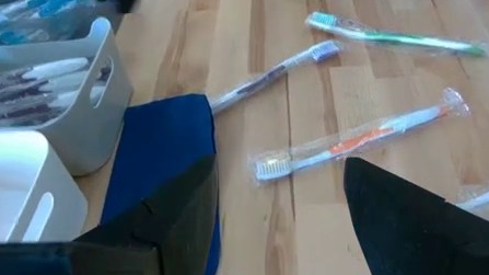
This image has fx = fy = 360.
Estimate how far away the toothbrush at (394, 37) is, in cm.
38.1
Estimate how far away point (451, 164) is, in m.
0.287
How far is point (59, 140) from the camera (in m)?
0.278
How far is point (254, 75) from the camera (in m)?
0.385
